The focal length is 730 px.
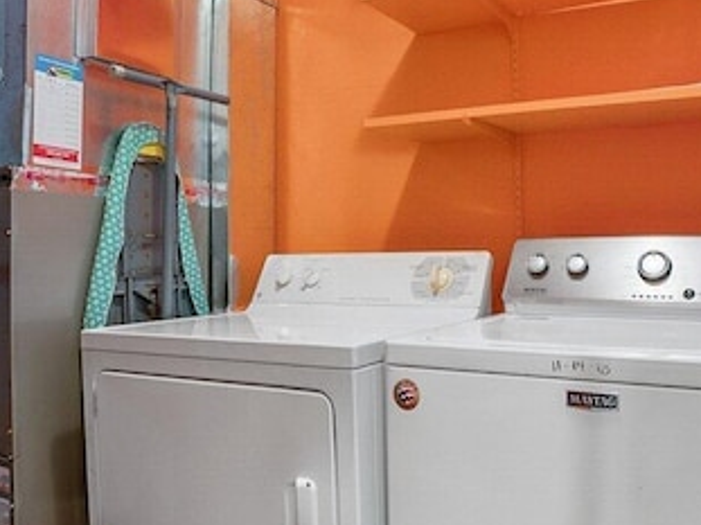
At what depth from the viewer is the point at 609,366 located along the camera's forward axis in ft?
3.68

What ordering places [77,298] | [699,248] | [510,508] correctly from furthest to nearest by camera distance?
[77,298]
[699,248]
[510,508]

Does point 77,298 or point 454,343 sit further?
point 77,298

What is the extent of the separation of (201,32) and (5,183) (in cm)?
83

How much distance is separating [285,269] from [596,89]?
3.29ft

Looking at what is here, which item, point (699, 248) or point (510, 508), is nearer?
point (510, 508)

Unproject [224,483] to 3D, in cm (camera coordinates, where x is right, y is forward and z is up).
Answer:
(-24, 147, -44)

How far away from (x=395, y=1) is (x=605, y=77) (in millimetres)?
596

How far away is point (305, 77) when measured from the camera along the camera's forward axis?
8.27 ft

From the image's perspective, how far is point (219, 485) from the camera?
58.0 inches

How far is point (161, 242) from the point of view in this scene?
2.12 meters

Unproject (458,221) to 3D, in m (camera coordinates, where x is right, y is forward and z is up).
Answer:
(0.33, 2.19, 0.12)

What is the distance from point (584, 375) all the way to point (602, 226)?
893 mm

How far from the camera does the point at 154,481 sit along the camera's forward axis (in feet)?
5.18

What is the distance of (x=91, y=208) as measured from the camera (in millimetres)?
1956

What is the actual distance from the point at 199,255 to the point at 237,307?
241mm

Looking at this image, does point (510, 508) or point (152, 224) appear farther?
point (152, 224)

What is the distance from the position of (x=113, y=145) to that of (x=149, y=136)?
0.11 metres

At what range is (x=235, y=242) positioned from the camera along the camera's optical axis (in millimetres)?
2384

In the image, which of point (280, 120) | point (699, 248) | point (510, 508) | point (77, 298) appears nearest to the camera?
point (510, 508)

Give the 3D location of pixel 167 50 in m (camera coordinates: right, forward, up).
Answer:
(-0.50, 2.21, 0.59)

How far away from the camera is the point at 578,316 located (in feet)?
5.70

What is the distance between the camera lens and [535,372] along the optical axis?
1189mm
